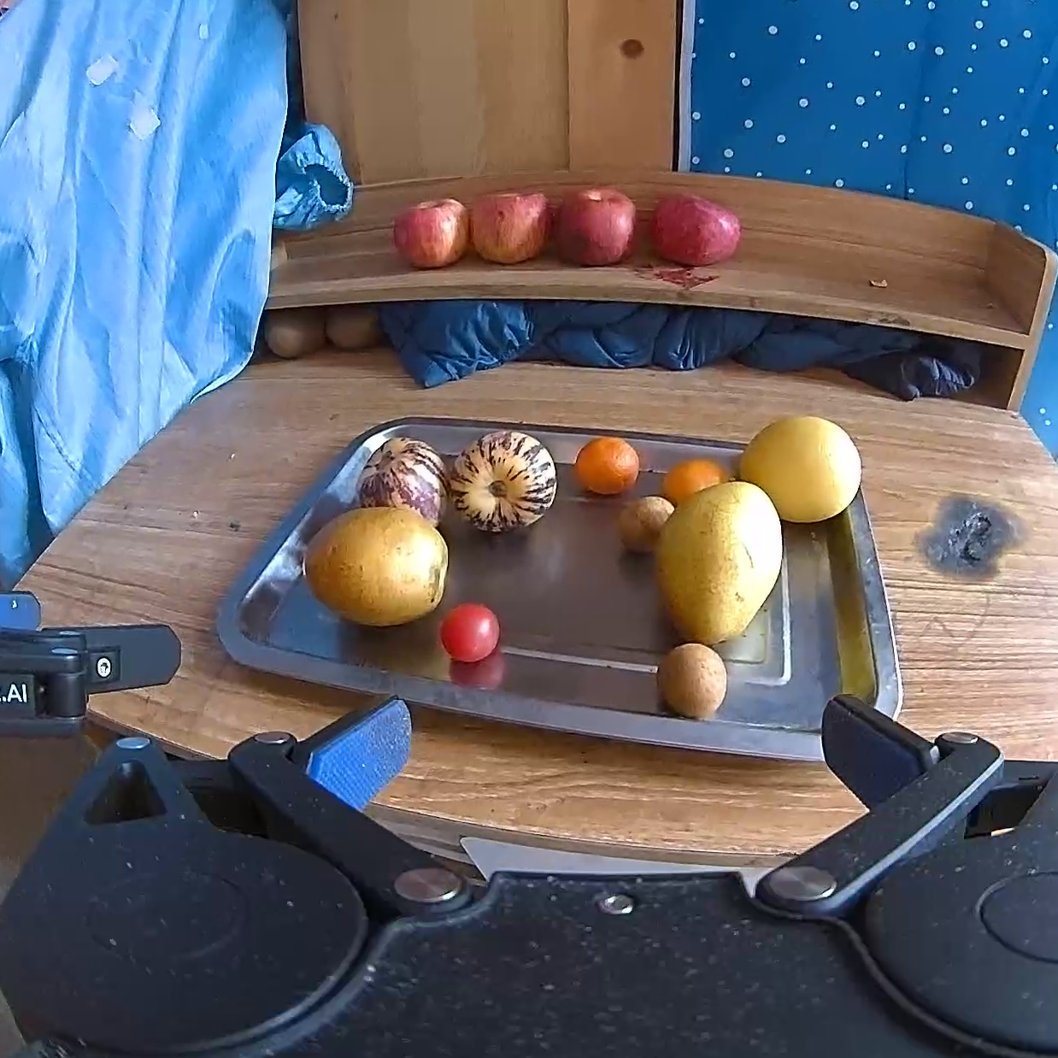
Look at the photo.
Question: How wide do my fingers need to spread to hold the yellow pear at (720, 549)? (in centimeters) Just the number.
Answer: 5.4

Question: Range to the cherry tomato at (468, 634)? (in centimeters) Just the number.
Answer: 25.3

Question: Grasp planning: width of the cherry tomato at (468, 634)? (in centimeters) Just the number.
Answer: 2.5

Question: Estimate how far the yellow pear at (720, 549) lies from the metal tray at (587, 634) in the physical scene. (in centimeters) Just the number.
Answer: 6.9

